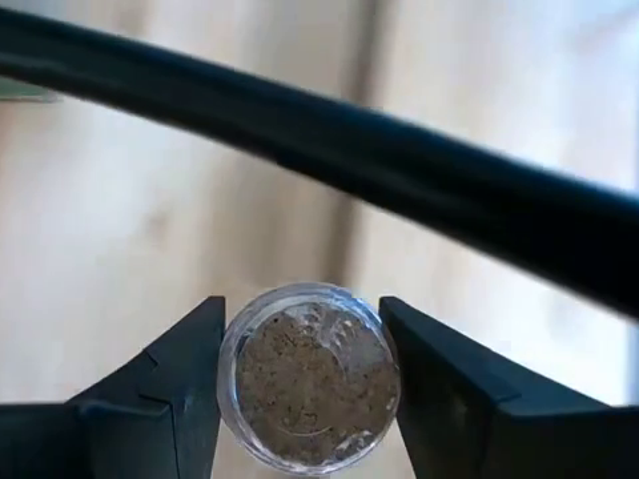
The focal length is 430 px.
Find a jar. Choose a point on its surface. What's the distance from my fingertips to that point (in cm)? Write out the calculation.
Where the fingertips would meet: pixel (306, 315), depth: about 10.9 cm
Jar: pixel (309, 379), depth: about 8.3 cm
Ahead = object depth - fingertip depth = 8.3 - 10.9 = -2.6 cm
Right of the fingertips: about -0.2 cm
Down from the fingertips: about 0.8 cm
Distance = sqrt(ahead^2 + right^2 + down^2) = sqrt((-2.6)^2 + (-0.2)^2 + 0.8^2) = 2.7 cm
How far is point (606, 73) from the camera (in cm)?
26.9
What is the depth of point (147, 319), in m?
0.221
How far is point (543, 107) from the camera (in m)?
0.251
